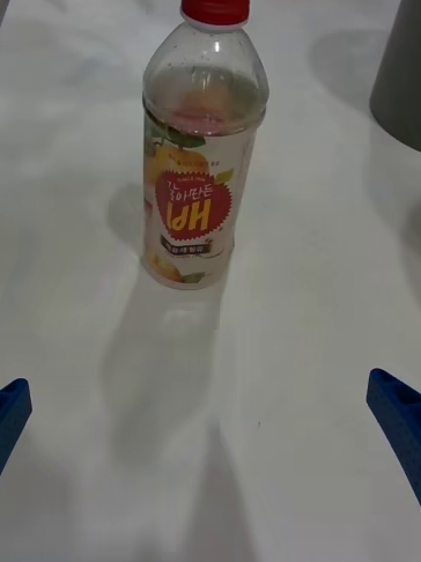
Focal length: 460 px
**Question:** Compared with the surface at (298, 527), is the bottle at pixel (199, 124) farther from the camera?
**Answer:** no

